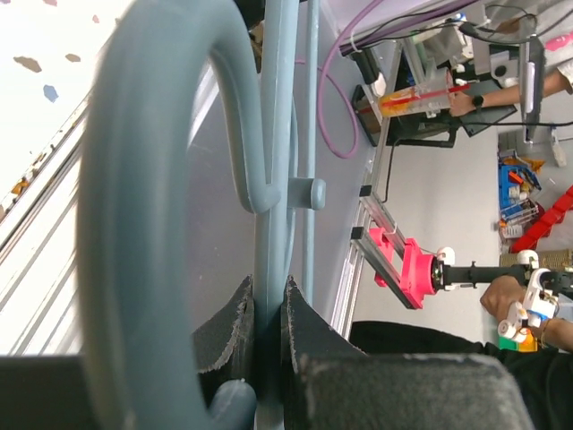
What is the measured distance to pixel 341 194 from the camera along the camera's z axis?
73.7 cm

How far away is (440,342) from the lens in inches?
36.90

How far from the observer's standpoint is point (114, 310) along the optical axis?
0.133 ft

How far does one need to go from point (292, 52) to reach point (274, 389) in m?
0.103

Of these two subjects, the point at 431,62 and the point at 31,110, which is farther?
the point at 431,62

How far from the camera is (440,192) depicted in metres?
2.591

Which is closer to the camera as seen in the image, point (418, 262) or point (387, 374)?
point (387, 374)

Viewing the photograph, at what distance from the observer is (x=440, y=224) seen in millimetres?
2466

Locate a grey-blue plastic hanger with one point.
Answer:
(278, 107)

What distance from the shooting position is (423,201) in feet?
8.549

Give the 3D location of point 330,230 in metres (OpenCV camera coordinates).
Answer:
(0.076, 0.025, 0.689)

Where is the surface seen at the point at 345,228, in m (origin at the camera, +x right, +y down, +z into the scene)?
(0.112, 0.023, 0.744)

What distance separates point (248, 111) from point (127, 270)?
51 millimetres

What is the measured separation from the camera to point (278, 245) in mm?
110

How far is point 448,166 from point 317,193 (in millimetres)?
2842

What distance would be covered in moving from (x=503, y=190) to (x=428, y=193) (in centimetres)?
52.9

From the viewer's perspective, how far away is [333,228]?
0.697 meters

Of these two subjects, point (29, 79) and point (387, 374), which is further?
point (29, 79)
